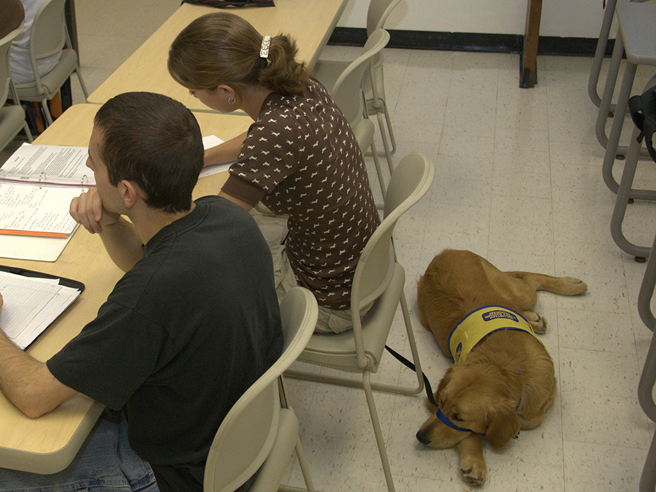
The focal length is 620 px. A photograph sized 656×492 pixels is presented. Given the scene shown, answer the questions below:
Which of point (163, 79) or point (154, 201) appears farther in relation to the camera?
point (163, 79)

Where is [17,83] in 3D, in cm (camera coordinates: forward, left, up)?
(283, 142, 74)

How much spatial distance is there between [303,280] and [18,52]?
1.97 metres

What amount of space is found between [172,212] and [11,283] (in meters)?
0.45

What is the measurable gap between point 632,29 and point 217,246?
7.07 ft

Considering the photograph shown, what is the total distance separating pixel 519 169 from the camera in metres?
3.12

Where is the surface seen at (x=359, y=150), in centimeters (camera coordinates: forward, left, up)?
(160, -8, 25)

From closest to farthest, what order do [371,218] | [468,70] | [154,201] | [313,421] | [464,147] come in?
[154,201]
[371,218]
[313,421]
[464,147]
[468,70]

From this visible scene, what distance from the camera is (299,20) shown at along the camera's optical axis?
8.74ft

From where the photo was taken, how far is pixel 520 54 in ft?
13.7

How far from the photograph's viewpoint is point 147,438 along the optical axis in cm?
115

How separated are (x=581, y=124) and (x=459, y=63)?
3.39 feet

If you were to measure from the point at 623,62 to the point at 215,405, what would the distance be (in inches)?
153

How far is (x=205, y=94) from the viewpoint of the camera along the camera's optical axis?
1.49 meters

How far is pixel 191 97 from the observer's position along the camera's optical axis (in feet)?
6.86

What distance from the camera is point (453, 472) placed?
1844 mm

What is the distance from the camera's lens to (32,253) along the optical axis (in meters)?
1.41

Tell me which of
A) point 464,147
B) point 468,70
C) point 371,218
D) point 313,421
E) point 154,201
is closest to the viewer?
point 154,201

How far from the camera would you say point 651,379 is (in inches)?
71.3

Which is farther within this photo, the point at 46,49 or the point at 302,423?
the point at 46,49

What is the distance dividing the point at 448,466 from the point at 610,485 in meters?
0.46

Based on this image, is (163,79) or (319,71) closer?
(163,79)

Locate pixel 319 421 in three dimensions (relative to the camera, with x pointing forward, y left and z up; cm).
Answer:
(202, 3, -57)
